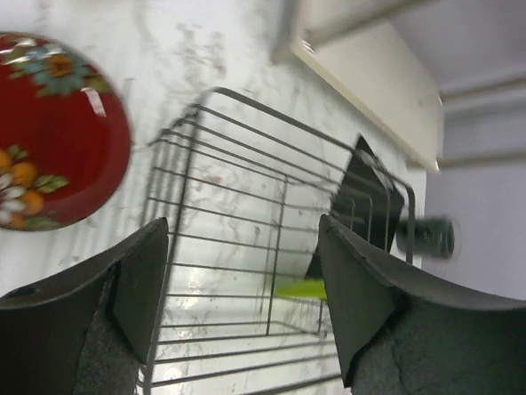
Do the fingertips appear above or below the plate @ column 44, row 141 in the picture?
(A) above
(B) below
B
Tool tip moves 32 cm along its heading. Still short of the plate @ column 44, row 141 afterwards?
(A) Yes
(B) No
B
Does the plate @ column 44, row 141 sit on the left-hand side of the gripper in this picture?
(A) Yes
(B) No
A
